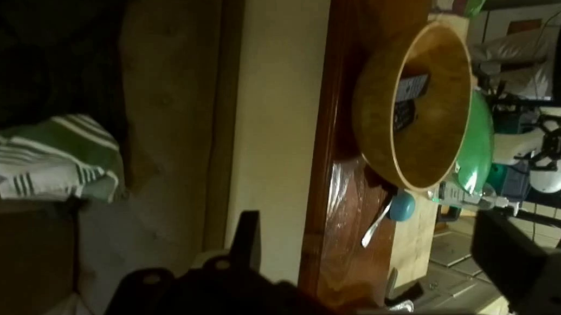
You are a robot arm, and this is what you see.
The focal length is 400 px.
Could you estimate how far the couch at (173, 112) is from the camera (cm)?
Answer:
90.3 centimeters
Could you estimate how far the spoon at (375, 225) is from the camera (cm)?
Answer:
81.6 centimeters
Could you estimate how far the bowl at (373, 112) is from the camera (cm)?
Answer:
57.2 centimeters
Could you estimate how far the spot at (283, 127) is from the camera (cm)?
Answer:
92.7 centimeters
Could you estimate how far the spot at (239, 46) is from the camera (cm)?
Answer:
97.5 centimeters
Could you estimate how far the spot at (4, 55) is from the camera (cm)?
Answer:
77.3 centimeters
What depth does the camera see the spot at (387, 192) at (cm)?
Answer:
83.7 centimeters
